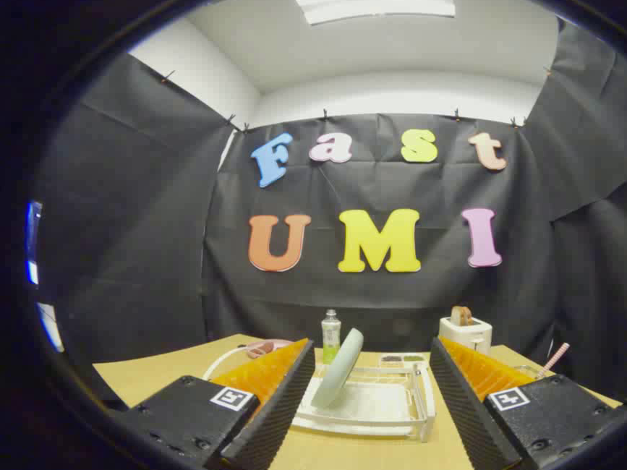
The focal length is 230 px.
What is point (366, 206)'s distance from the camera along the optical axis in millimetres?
980

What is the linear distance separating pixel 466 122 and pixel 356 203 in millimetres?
867

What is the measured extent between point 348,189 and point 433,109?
0.88 meters

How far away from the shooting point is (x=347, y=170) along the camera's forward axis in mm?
1051

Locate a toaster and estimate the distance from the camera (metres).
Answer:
[465, 332], 0.471 metres

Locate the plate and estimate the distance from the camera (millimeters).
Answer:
[338, 369], 308 millimeters

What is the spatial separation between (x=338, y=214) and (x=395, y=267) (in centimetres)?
35.6

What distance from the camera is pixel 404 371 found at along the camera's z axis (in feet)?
1.44

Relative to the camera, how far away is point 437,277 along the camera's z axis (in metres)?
0.81

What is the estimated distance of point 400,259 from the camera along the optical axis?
0.88m

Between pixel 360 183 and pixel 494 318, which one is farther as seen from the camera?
pixel 360 183

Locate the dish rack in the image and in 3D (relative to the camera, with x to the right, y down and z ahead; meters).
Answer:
(369, 406), at (0.082, 0.395, 0.334)

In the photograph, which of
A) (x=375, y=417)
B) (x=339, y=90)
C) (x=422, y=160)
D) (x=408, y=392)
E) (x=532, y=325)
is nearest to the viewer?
(x=375, y=417)

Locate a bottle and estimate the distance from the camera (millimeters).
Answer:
(330, 336), 647 millimeters

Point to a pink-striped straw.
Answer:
[554, 359]

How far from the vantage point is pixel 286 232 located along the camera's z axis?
1042 millimetres

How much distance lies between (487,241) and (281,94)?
196.4 centimetres

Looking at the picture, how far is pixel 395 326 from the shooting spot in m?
0.81

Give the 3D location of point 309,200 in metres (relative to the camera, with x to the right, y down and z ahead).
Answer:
(-0.021, -0.178, 1.055)

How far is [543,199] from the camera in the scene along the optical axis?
26.51 inches

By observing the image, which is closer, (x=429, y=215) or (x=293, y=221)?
(x=429, y=215)

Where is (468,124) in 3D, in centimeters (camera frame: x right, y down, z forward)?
(80.0, -75.4, 94.9)
